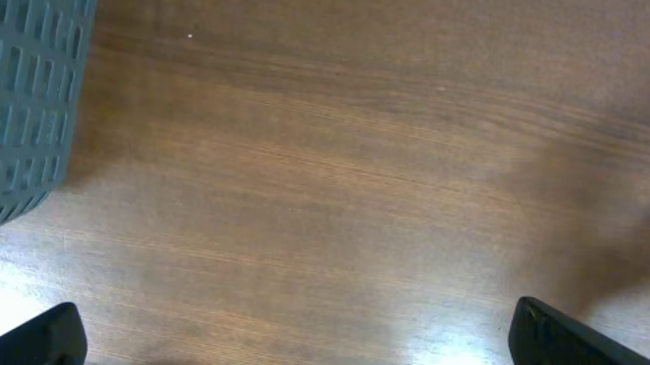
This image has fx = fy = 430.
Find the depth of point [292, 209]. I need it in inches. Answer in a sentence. The camera sees point [292, 209] at a depth of 16.7 in.
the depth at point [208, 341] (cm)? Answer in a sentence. The depth of point [208, 341] is 42.6 cm.
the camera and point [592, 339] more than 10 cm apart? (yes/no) no
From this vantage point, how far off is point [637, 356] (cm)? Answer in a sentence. From the lens, point [637, 356] is about 7.1 cm away.
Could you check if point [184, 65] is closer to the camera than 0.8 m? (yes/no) yes
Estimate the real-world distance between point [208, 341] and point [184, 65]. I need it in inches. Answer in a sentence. The Euclidean distance from point [208, 341] to point [184, 65] measures 10.7 in.
